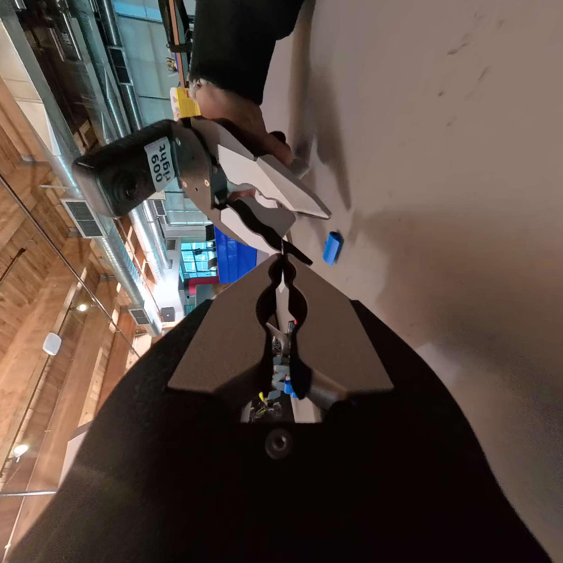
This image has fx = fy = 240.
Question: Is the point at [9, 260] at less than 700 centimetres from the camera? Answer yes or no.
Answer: Yes

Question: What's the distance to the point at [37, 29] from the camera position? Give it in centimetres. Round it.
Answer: 318 centimetres

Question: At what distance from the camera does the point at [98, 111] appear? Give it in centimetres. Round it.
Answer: 414 centimetres

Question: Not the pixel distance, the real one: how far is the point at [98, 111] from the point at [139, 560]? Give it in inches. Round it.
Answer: 236 inches

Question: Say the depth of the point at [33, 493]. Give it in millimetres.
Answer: 2519 millimetres

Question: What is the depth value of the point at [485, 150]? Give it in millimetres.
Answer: 80 millimetres

